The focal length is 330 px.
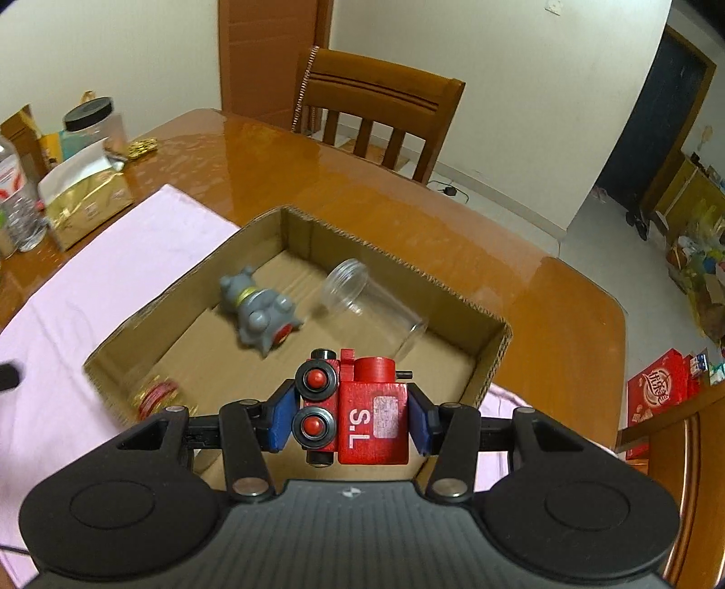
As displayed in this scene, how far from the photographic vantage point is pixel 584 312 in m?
0.393

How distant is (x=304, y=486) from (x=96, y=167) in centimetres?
54.3

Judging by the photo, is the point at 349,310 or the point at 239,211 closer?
the point at 349,310

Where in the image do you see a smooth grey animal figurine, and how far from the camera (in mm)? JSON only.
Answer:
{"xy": [261, 313], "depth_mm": 269}

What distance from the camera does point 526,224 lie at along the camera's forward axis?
1.797 metres

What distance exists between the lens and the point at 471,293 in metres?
0.382

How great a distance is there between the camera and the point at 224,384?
268 mm

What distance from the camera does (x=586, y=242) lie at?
180.5 centimetres

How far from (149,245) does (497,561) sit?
449 mm

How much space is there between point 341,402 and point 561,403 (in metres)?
0.307

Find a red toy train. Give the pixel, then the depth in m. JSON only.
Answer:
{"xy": [363, 417], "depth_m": 0.121}

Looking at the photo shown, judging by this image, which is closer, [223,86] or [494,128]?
[223,86]

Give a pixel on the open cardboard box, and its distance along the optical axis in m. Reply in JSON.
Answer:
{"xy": [492, 358], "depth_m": 0.256}

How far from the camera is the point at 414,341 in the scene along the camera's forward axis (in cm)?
30.0

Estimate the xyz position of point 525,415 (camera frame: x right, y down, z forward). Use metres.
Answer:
(0.049, 0.029, 0.083)

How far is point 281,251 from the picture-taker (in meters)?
0.364

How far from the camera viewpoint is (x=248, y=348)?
0.942 ft

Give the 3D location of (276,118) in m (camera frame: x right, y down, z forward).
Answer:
(-0.444, -1.156, 1.753)

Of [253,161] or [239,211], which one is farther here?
[253,161]

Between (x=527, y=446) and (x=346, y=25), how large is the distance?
229.8 centimetres
